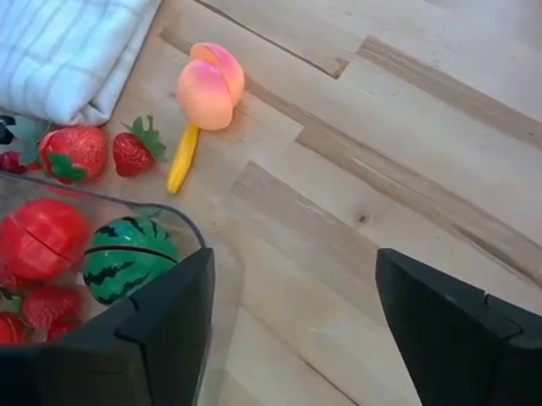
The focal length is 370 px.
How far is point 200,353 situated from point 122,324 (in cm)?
3.2

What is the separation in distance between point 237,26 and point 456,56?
172 millimetres

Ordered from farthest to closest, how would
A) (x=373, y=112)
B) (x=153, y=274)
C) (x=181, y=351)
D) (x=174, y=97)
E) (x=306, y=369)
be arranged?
(x=174, y=97) > (x=373, y=112) > (x=306, y=369) > (x=153, y=274) > (x=181, y=351)

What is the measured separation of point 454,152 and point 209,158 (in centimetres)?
18.0

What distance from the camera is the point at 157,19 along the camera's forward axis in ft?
1.049

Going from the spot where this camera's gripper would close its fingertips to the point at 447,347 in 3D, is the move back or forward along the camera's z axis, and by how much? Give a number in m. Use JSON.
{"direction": "back", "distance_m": 0.036}

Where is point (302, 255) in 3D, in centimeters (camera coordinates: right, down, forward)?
(2.2, 3.7, 26.3)

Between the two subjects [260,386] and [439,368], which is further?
[260,386]

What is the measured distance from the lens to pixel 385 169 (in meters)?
0.262

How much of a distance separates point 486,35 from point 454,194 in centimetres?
12.1

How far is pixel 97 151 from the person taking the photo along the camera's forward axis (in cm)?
28.4

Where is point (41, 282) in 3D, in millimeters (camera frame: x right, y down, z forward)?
(-172, 60, 273)

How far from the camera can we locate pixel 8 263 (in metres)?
0.242

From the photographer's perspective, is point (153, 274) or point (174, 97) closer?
point (153, 274)

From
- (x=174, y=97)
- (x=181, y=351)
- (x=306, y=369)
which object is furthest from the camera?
(x=174, y=97)

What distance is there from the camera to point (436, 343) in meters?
0.077

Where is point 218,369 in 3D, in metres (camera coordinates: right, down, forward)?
(-0.037, 0.119, 0.262)

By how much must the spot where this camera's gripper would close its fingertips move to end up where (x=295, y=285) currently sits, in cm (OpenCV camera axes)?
(0.7, 4.1, 15.2)

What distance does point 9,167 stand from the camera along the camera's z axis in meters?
0.303

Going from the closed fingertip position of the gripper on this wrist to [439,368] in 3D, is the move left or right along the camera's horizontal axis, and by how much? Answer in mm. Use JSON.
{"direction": "right", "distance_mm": 25}

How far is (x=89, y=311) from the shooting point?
0.929 feet

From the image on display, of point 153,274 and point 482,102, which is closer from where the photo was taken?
point 153,274

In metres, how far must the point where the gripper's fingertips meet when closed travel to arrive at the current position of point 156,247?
0.149

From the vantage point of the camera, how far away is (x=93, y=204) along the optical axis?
0.301 metres

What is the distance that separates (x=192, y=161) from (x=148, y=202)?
0.157ft

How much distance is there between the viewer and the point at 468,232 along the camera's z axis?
0.245 metres

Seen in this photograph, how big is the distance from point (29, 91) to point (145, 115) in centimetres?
9.0
